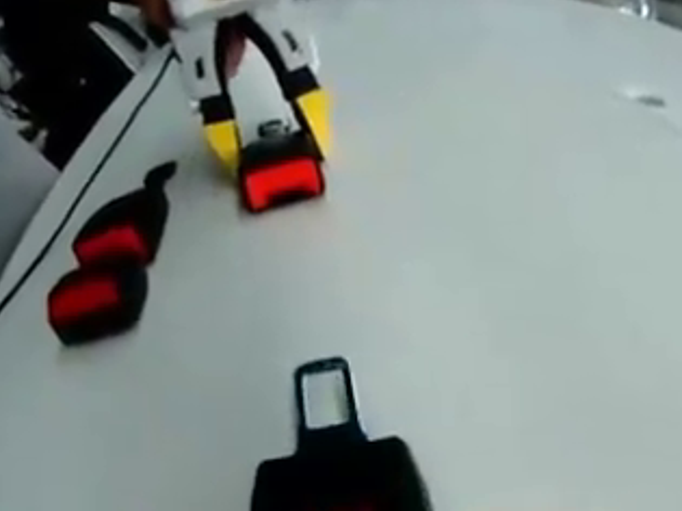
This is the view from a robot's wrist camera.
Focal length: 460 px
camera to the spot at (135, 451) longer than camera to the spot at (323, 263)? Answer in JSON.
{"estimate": false}
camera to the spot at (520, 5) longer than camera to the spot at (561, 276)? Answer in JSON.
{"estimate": true}
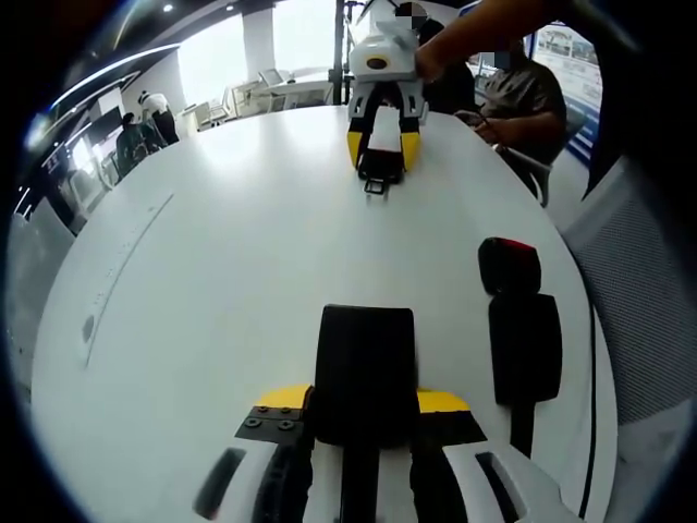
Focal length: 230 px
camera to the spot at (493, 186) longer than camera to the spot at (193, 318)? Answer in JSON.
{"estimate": true}
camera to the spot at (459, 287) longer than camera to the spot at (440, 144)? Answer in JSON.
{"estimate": false}
